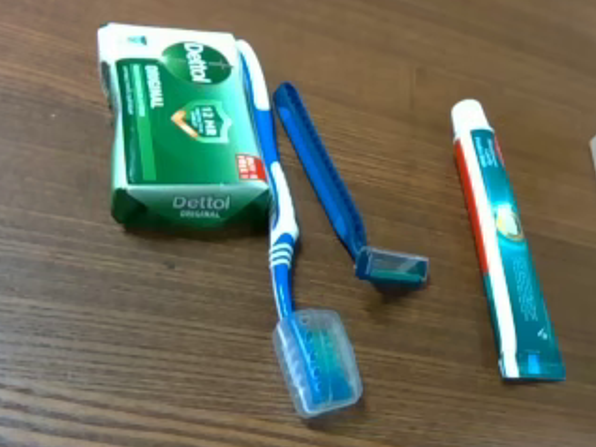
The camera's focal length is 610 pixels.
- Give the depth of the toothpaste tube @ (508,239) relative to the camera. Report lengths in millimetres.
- 268mm from the camera.
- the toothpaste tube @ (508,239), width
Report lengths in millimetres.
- Just about 23mm.
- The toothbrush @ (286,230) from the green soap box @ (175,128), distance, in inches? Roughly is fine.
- Around 2in.
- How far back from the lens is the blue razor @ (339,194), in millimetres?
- The blue razor @ (339,194) sits about 261mm away.
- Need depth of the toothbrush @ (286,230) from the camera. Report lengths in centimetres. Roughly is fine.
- Close to 24cm.
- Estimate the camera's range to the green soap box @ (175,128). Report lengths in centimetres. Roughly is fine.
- I'd estimate 22cm.
